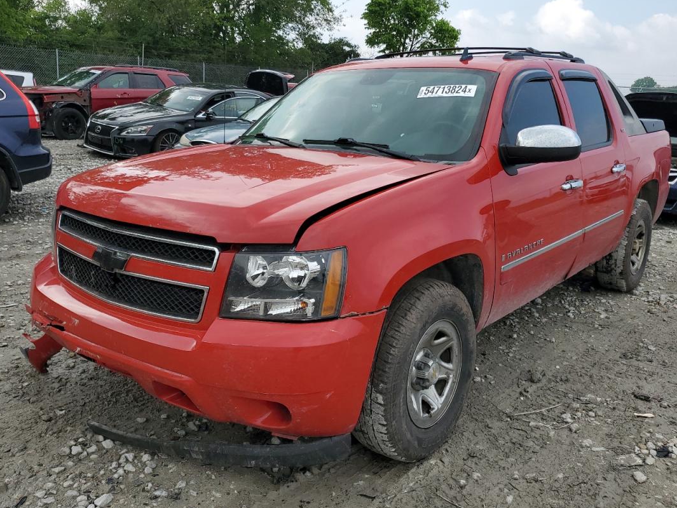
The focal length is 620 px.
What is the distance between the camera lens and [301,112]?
3764 millimetres

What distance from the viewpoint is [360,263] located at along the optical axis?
228 cm

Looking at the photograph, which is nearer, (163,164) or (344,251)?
(344,251)

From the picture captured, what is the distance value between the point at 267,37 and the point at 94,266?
36067 mm

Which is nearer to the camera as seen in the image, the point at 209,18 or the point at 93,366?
the point at 93,366

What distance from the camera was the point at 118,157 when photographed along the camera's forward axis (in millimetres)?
11497

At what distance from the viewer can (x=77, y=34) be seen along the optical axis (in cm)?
3064

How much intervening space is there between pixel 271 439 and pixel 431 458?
2.48 ft

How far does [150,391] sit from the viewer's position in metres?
2.43

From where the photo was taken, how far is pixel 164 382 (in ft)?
7.53

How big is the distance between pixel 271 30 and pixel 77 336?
120ft

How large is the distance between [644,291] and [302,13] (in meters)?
34.8

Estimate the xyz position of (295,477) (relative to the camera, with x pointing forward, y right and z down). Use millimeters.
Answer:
(2709, -188, 969)

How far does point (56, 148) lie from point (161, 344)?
40.7 feet

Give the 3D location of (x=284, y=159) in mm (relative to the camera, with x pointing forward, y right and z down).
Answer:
(3075, -270, -474)

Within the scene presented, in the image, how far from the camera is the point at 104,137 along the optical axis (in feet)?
38.0

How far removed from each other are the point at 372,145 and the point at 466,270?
2.67 ft

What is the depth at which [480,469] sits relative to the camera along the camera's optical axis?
2.79 m

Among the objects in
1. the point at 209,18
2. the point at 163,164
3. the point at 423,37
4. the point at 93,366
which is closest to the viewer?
the point at 163,164

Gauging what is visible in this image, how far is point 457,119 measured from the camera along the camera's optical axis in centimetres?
319

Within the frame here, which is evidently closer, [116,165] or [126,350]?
[126,350]

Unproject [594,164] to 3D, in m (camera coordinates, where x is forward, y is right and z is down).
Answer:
(4.03, 1.68, -0.59)

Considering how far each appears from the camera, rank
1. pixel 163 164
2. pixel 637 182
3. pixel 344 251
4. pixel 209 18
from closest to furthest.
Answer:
pixel 344 251, pixel 163 164, pixel 637 182, pixel 209 18
